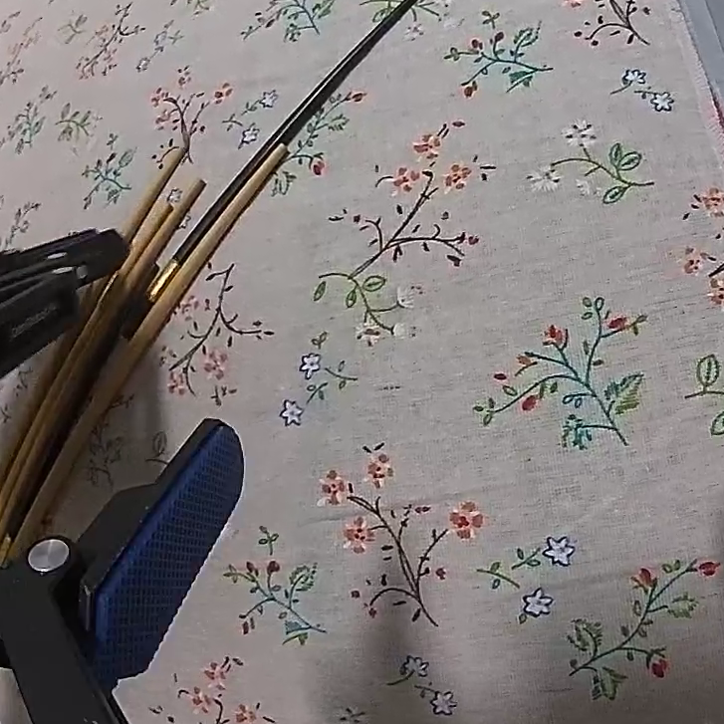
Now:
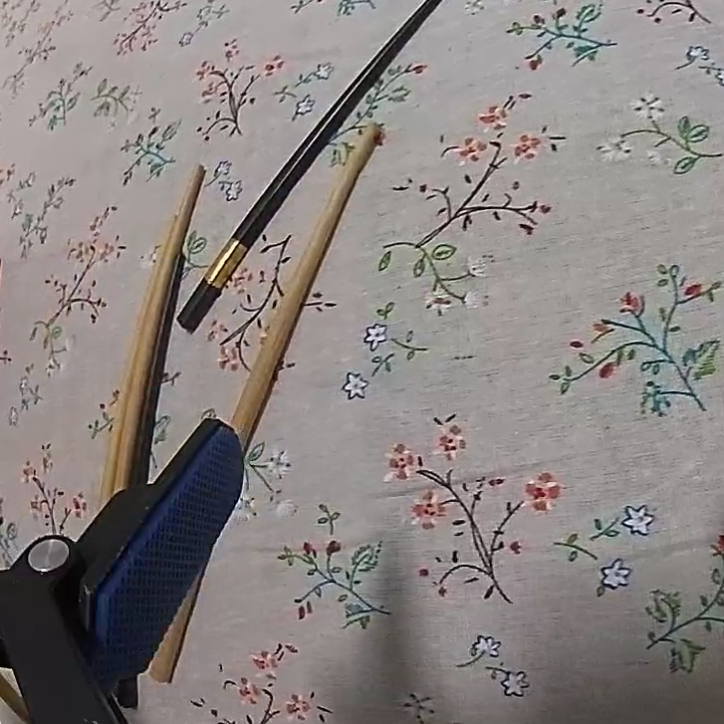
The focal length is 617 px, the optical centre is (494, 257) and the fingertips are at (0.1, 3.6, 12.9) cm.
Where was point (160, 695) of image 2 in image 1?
[124, 702]
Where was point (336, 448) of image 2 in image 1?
[274, 473]
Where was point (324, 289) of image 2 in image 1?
[263, 318]
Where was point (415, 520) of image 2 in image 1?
[347, 544]
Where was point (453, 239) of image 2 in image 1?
[384, 270]
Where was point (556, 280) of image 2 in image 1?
[481, 312]
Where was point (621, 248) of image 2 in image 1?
[547, 280]
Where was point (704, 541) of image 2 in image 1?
[625, 573]
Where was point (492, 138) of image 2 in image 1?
[425, 168]
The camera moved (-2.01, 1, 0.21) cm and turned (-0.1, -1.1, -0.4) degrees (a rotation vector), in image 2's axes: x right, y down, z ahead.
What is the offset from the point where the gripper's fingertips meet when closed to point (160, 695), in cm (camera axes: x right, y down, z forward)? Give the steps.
Match in image 1: (124, 702)
Lens distortion: too large to triangulate
Depth ≈ 17.0 cm
Right of the camera ≈ -13.2 cm
Down from the camera ≈ 17.4 cm
Offset = (right, down, depth) - fingertips = (-13.2, 17.4, 17.0) - (0.1, 3.6, 12.9) = (-13.3, 13.8, 4.1) cm
Between the fingers? no
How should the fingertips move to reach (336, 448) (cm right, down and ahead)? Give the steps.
Match in image 1: (274, 473)
Lens distortion: too large to triangulate
Depth ≈ 19.3 cm
Right of the camera ≈ -5.3 cm
Down from the camera ≈ 6.4 cm
Offset = (right, down, depth) - fingertips = (-5.3, 6.4, 19.3) - (0.1, 3.6, 12.9) = (-5.4, 2.8, 6.4) cm
Between the fingers? no
